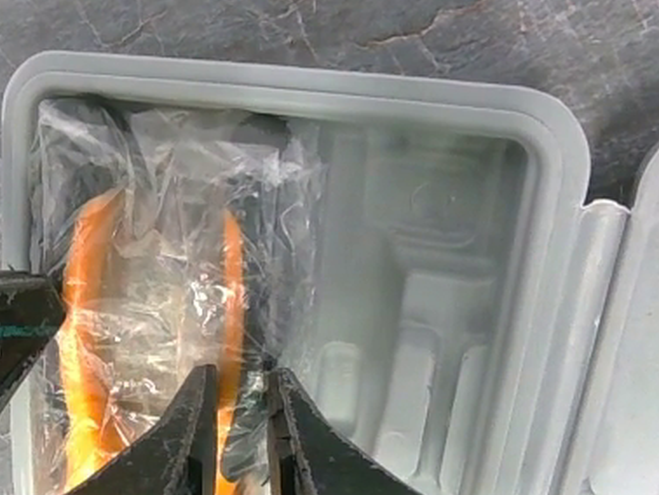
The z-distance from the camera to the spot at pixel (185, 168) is 14.2 cm.
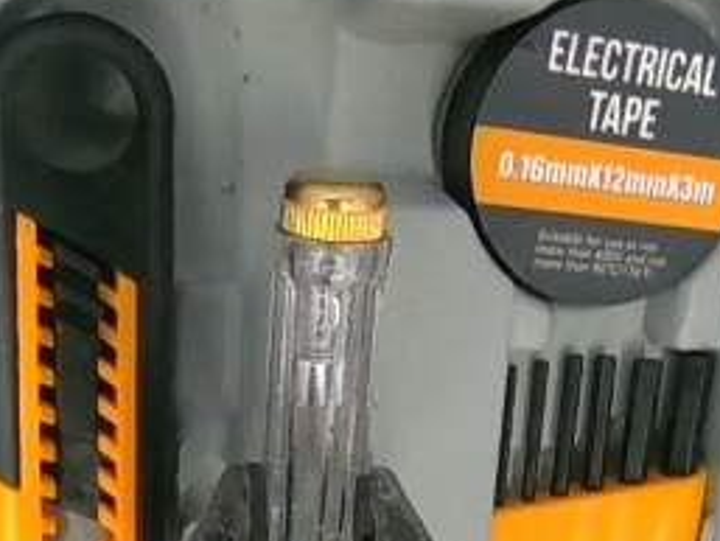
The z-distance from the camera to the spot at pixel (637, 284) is 16.0 cm.
